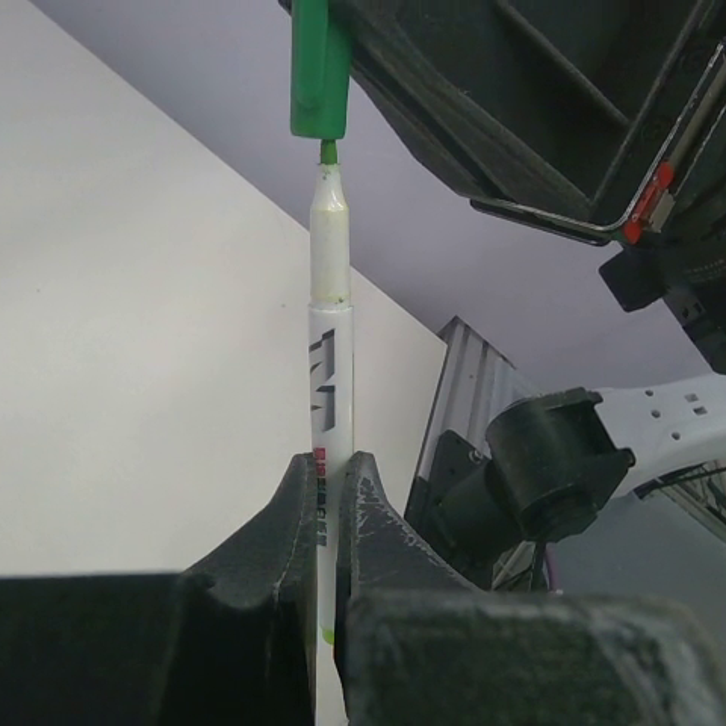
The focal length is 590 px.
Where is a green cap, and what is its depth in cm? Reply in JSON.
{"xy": [319, 44], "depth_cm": 10.7}
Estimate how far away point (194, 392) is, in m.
0.40
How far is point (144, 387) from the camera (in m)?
0.38
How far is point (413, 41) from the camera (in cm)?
11.0
